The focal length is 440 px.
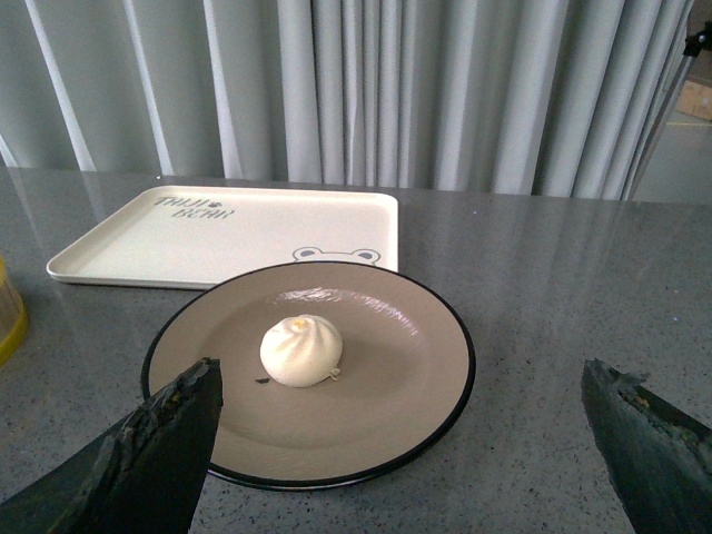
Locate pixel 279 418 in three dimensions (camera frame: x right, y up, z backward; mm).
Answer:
(-51, -98, -296)

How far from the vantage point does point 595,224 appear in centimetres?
60.2

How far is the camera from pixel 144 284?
1.482 feet

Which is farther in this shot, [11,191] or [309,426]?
[11,191]

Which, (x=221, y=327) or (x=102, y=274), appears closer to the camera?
(x=221, y=327)

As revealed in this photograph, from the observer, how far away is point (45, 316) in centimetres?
41.5

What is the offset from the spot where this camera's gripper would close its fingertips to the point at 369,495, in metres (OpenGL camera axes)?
(0.000, -0.111, -0.163)

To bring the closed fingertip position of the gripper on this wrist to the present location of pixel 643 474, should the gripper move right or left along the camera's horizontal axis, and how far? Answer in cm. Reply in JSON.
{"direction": "right", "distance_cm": 4.5}

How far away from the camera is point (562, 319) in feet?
1.363

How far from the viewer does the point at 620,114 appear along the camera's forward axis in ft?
2.033

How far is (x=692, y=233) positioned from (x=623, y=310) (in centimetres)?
25.5

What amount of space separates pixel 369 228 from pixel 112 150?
503 millimetres

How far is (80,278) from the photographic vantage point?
1.485 feet

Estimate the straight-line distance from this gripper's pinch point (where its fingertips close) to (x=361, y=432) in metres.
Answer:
0.197

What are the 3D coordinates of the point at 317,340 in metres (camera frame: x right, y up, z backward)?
(-0.026, -0.046, -0.301)

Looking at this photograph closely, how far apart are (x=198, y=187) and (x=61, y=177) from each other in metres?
0.277

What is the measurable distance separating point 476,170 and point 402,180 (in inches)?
4.82

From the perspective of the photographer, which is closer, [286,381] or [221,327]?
[286,381]

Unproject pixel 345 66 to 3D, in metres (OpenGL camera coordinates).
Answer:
(-0.016, 0.297, -0.635)

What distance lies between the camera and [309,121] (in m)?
0.682

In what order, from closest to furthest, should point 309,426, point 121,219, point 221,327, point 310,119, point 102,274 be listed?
point 309,426
point 221,327
point 102,274
point 121,219
point 310,119

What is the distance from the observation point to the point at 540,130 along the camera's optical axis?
2.155 feet

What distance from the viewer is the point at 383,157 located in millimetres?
700

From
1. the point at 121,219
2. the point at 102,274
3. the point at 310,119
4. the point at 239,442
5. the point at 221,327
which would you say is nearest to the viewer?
the point at 239,442

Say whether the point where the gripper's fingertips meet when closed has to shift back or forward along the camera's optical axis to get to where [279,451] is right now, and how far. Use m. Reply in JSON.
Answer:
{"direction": "forward", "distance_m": 0.154}

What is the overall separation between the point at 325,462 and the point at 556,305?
29.9cm

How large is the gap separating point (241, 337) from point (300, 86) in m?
0.446
